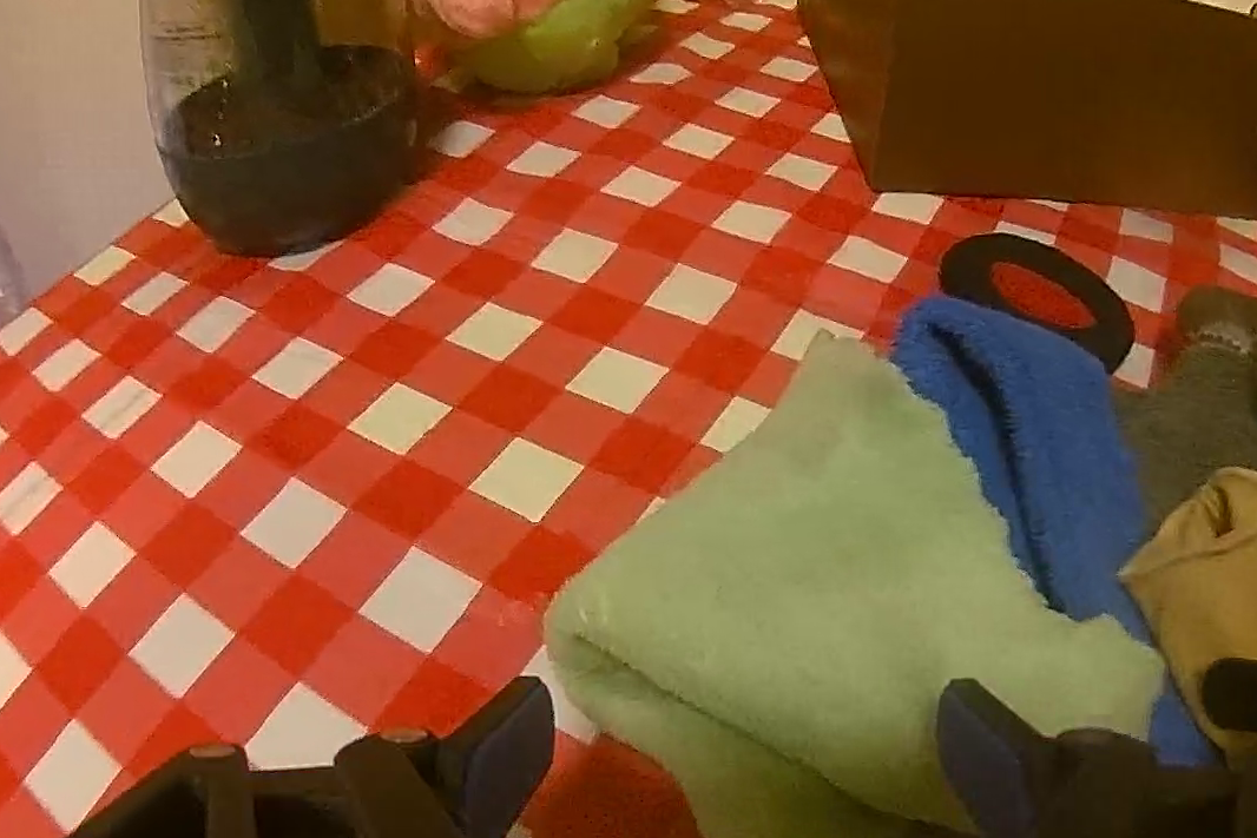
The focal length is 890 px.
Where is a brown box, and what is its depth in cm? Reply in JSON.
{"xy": [1005, 34], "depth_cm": 32.4}
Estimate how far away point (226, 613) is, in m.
0.226
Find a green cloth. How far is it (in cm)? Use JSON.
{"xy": [775, 635], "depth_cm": 18.7}
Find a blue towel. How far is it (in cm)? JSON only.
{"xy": [1024, 401], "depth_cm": 20.7}
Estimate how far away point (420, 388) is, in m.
0.293
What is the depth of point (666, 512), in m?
0.216
